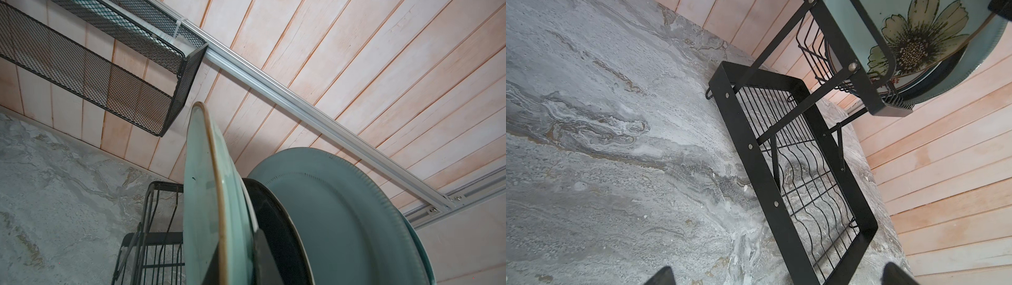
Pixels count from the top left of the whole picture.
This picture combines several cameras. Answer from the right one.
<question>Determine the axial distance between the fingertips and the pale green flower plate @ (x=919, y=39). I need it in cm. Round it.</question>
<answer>24</answer>
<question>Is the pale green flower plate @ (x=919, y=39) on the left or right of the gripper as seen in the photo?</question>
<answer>right</answer>
